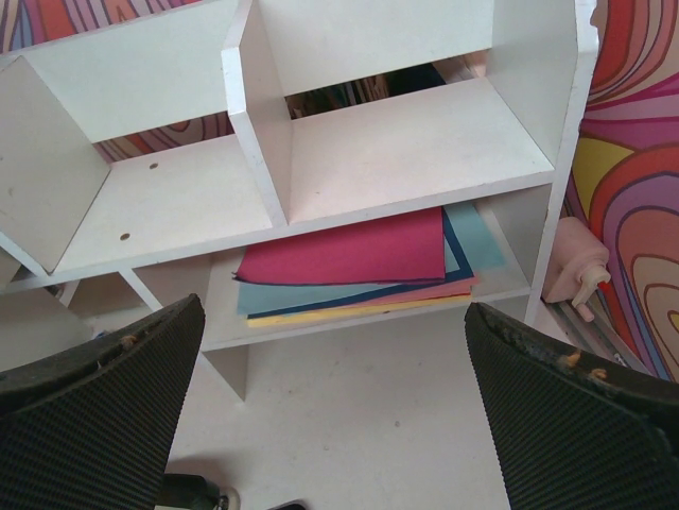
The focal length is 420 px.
From where this photo was taken, how far away is the central divider? Report lengths in inches. If something is missing from the image, reply "not visible". 10.5 inches
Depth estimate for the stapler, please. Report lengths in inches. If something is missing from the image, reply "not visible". not visible
Looking at this photo, what's the depth of the surface at (x=139, y=409)? Report lengths in inches. 4.1 inches
camera to the surface at (x=47, y=179) distance pls
Report lengths in inches. 12.8 inches
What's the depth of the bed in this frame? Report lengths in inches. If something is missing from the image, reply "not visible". not visible
